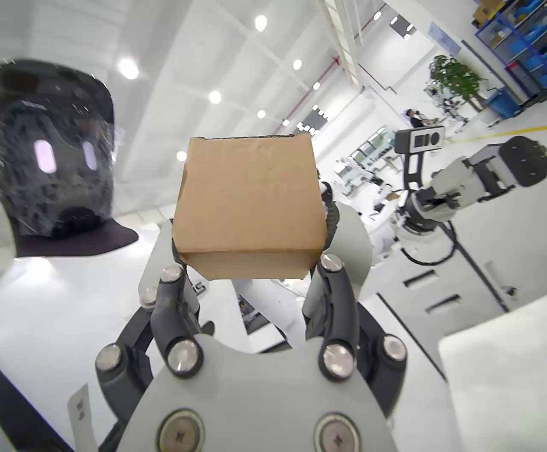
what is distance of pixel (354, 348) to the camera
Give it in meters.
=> 0.062 meters.
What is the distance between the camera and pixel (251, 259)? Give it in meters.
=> 0.107 meters.
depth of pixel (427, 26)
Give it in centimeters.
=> 331.8 centimeters.
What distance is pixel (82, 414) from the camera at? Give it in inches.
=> 5.7 inches.
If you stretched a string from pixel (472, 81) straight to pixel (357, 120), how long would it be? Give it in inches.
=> 120.3 inches.
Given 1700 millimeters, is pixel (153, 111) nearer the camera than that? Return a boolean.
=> False
